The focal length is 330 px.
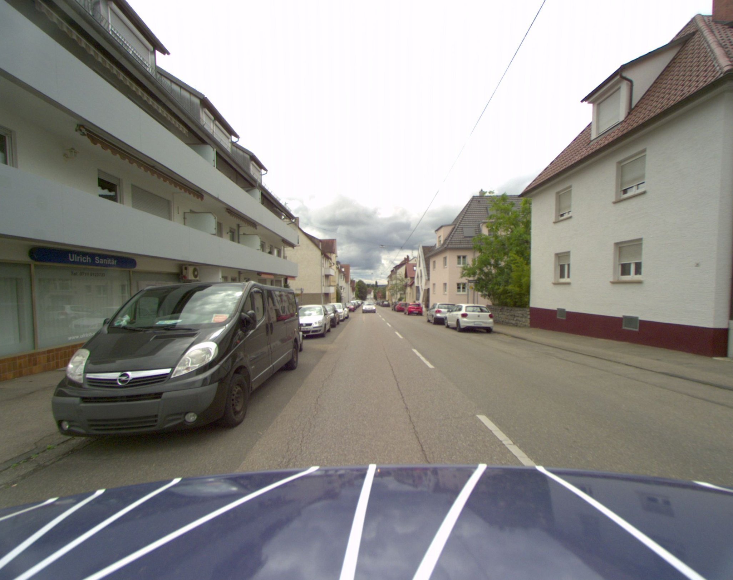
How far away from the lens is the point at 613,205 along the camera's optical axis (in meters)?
11.8

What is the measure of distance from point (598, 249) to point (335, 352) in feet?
35.2

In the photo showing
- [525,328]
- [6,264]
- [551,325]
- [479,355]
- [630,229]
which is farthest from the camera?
[525,328]

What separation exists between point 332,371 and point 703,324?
9898 millimetres

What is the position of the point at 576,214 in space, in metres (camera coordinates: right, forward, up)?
(8.96, 13.80, 3.20)

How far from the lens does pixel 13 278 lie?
23.2 ft

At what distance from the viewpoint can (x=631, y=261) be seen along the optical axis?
11.1 metres

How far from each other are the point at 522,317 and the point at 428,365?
42.2 feet

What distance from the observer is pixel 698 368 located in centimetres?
772

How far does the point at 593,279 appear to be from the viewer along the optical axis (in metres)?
12.8

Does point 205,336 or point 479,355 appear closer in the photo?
point 205,336

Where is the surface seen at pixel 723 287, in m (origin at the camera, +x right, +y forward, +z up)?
(9.17, 8.17, 0.06)

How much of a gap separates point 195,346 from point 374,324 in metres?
18.6

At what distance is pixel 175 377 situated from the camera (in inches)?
140

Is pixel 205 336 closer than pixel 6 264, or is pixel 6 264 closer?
pixel 205 336

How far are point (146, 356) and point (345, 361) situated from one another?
578 cm

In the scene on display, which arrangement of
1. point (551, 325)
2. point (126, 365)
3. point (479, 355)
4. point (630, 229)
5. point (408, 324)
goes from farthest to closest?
point (408, 324), point (551, 325), point (630, 229), point (479, 355), point (126, 365)

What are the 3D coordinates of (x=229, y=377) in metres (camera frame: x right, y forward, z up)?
(-1.69, 4.03, -1.09)

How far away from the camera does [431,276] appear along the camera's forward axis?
44.2 metres

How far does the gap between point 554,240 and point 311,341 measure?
1231cm

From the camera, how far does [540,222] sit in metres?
16.8

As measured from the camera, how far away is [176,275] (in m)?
12.9

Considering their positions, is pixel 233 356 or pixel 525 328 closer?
pixel 233 356
